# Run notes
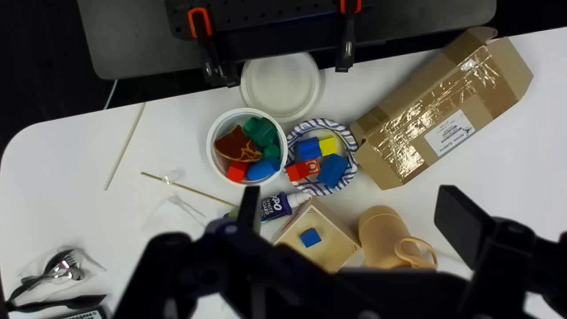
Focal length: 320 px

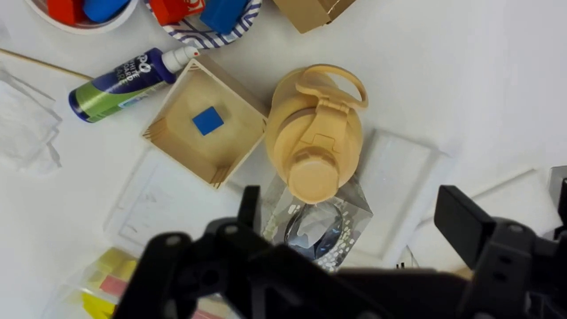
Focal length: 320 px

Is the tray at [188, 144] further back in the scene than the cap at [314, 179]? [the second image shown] yes
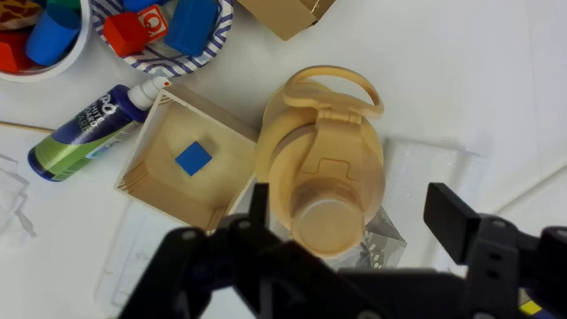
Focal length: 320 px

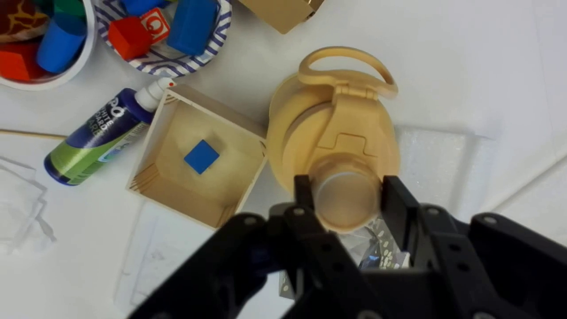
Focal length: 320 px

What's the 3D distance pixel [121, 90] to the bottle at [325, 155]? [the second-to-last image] 27.3 cm
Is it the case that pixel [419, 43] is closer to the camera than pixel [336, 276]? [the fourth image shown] no
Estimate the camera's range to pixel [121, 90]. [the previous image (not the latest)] 35.8 cm
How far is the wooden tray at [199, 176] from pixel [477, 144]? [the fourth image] 35.1 cm
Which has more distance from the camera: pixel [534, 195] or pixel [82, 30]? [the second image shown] pixel [534, 195]
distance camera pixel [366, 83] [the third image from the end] 45.8 cm
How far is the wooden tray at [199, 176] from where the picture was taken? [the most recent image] 42.1 cm
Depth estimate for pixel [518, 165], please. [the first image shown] 62.2 cm
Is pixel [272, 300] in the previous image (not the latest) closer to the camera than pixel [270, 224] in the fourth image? yes
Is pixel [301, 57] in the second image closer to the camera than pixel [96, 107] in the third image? no
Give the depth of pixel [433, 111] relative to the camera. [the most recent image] 40.3 cm
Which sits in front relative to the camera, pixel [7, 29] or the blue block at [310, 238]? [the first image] the blue block at [310, 238]
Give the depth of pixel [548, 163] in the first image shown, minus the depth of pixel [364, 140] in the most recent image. 43.7 cm
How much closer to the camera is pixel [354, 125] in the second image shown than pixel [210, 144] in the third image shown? 10.9 cm
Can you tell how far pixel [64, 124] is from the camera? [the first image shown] 68.4 cm
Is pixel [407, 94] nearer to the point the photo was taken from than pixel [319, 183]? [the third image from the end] no
